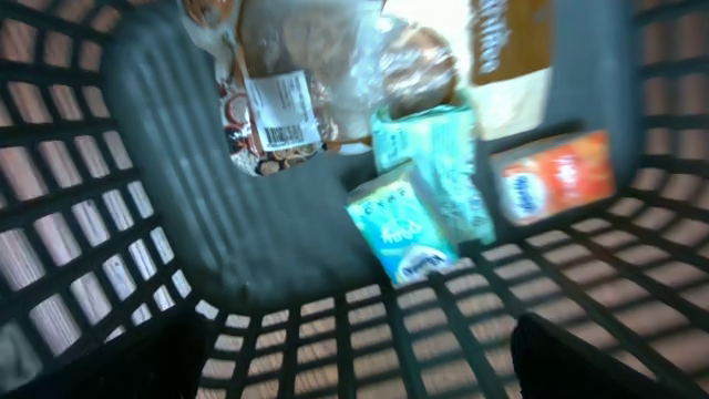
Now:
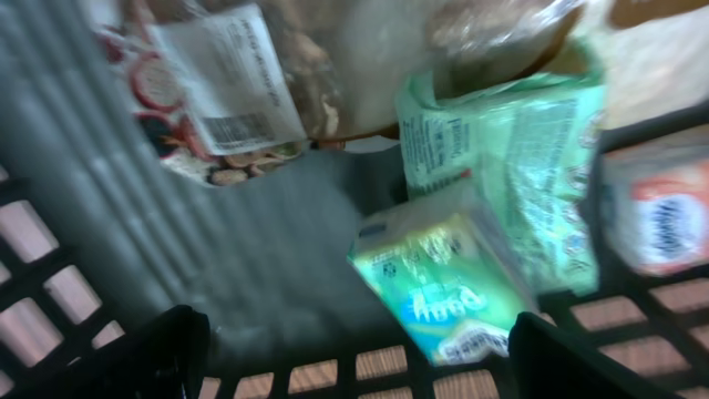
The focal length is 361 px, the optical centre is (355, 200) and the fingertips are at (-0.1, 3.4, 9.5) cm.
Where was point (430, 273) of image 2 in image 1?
[391, 212]
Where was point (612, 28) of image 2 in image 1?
[474, 85]
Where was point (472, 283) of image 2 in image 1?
[414, 217]
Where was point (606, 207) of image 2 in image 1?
[495, 188]
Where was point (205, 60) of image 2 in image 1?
[273, 96]
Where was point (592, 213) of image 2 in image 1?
[486, 189]
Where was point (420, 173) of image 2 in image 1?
[384, 159]
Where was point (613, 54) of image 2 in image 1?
[478, 98]
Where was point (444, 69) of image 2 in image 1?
[395, 104]
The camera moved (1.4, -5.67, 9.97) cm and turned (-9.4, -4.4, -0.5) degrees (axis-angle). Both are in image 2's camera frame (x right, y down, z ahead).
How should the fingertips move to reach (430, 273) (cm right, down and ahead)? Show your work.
Same point in image 1: (391, 212)
Lens distortion: small
Without the rotation = (391, 212) rotated by (9.4, 4.4, 0.5) degrees = (420, 153)
Shift in y = 153 - 273 = -120 px
Pixels from centre = 153 - 200 = -47 px
Depth = (focal length × move down - pixels from centre × move ahead) / shift = (361 × (-5.67) - (-47) × 9.97) / (-120) = (-2046.87 - (-468.59)) / (-120) = -1578.28 / (-120) = 13.2 cm
Right of the camera = (x - centre x) × depth / focal length = (430 - 355) × 13.2 / 361 = 2.7 cm
Down from the camera = (y - centre y) × depth / focal length = (273 - 200) × 13.2 / 361 = 2.7 cm
From the fingertips = (right, down, depth) - fingertips = (2.7, 2.7, 13.2) - (-0.1, 3.4, 9.5) = (2.8, -0.7, 3.7) cm
Between the fingers? no
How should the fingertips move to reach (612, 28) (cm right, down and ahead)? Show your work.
Same point in image 1: (474, 85)
Lens distortion: small
Without the rotation = (474, 85) rotated by (9.4, 4.4, 0.5) degrees = (517, 12)
Shift in x = 517 - 612 = -95 px
Pixels from centre = 517 - 355 = 162 px
Depth = (focal length × move right - pixels from centre × move ahead) / shift = (361 × 1.4 - 162 × 9.97) / (-95) = (505.4 - 1615.14) / (-95) = -1109.74 / (-95) = 11.7 cm
Right of the camera = (x - centre x) × depth / focal length = (612 - 355) × 11.7 / 361 = 8.3 cm
Down from the camera = (y - centre y) × depth / focal length = (28 - 200) × 11.7 / 361 = -5.6 cm
From the fingertips = (right, down, depth) - fingertips = (8.3, -5.6, 11.7) - (-0.1, 3.4, 9.5) = (8.4, -9.0, 2.2) cm
Between the fingers? no
